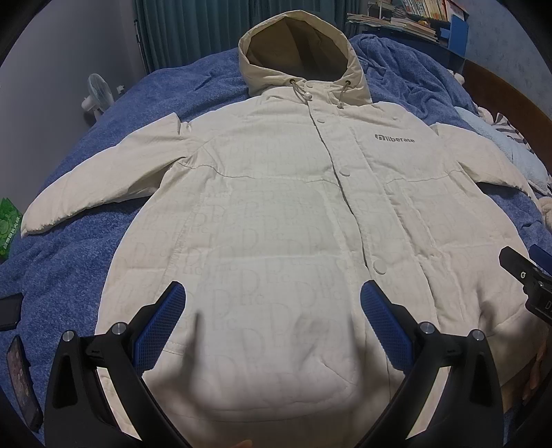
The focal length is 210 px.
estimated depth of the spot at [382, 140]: 323 millimetres.
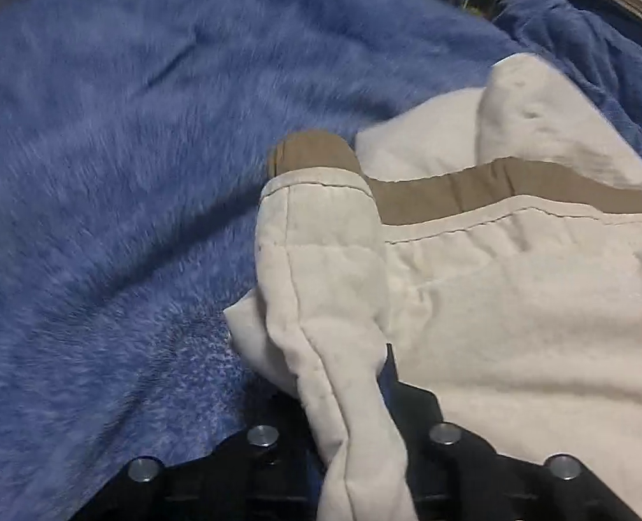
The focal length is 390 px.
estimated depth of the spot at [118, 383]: 141 millimetres.
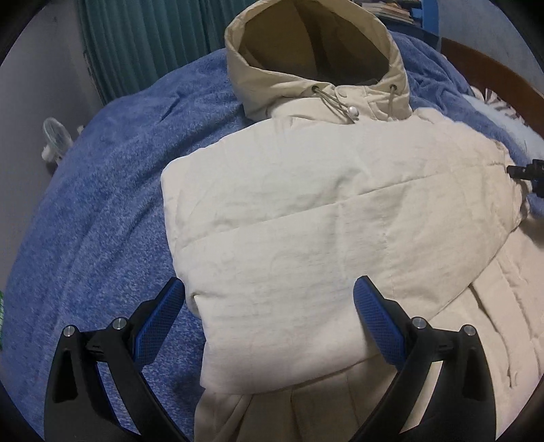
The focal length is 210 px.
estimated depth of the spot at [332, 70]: 287 millimetres.
